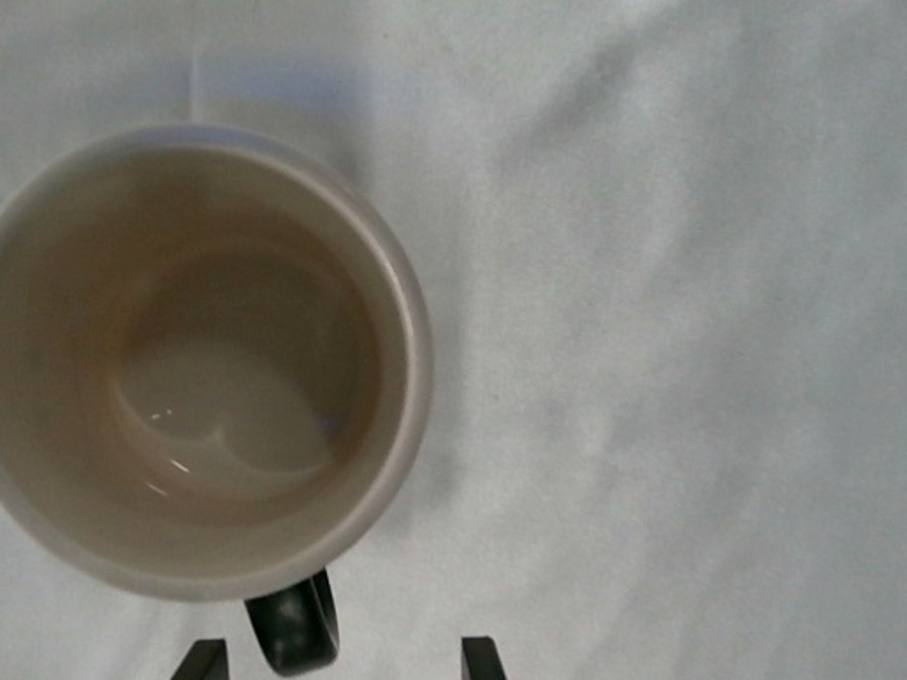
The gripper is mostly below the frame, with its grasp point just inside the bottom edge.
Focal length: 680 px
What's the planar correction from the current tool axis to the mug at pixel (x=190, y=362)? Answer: It's 5.0 cm left and 7.1 cm up.
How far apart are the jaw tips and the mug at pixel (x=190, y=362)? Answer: That's about 10.5 cm.
